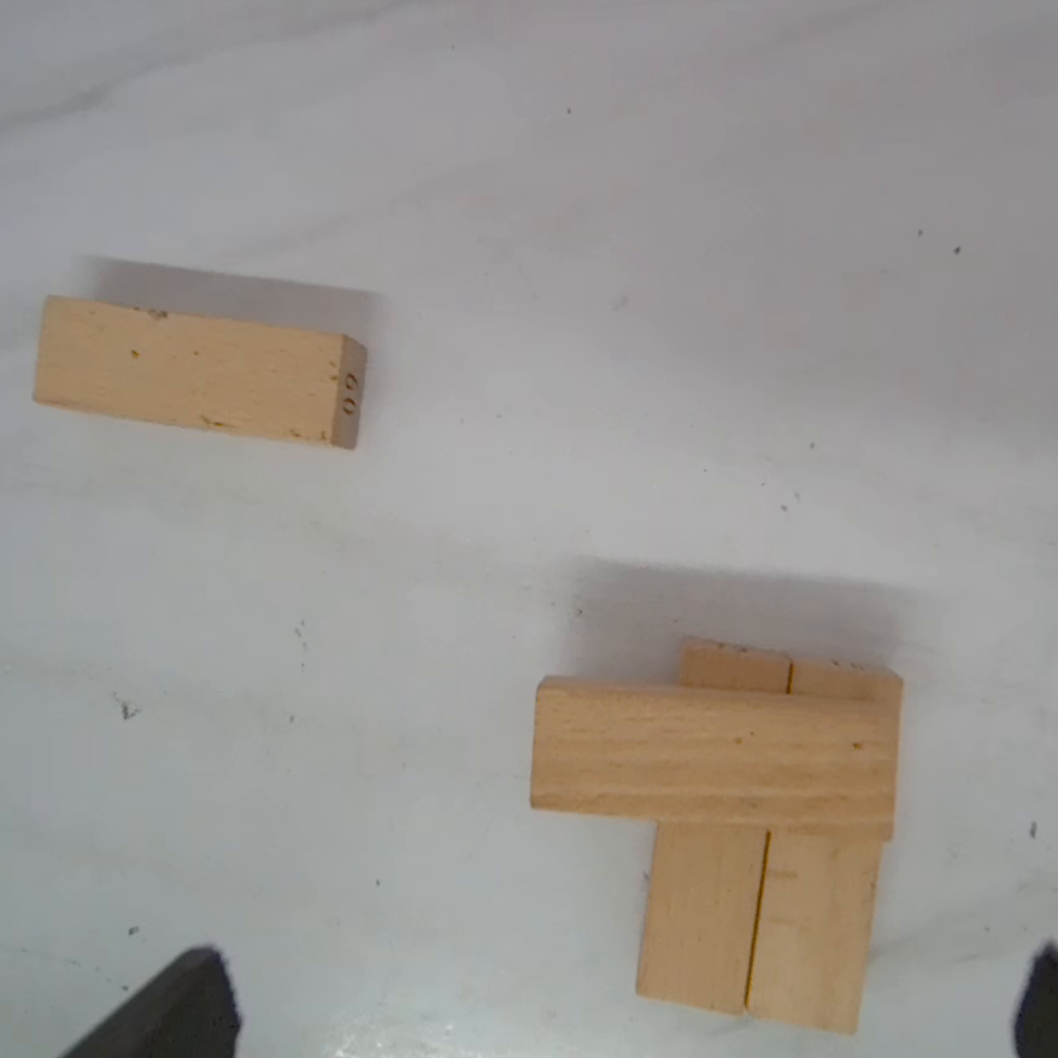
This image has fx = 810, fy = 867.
Question: Because of the tower, which side of the frame is the risky lane, left or right?
Answer: right

Question: In the camera's view, should the gripper head left or right to get from the tower to the loose block located at column 200, row 368?
Answer: left

Question: A caption banner slides in from one edge of the photo. From which edge, top or bottom, must it come to cover the loose block located at column 200, row 368 before the tower?
Answer: top

